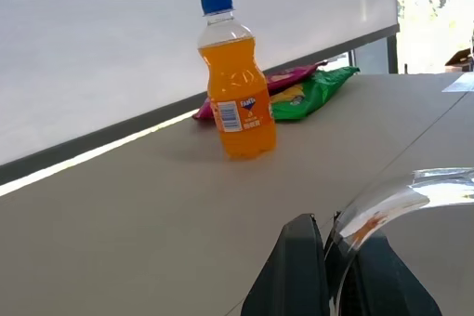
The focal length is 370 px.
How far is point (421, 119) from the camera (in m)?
0.420
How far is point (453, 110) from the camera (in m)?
0.429
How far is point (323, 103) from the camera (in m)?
0.539
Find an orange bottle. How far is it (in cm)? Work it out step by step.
Pixel: (236, 83)
Edge pixels: (208, 80), (260, 70)
Size in the image = √((260 - 208)² + (80 - 70)²) = 53 px
Actual size ≈ 5.6 cm
Depth = focal length · actual size / size in the image = 370 · 5.6 / 53 = 39.1 cm
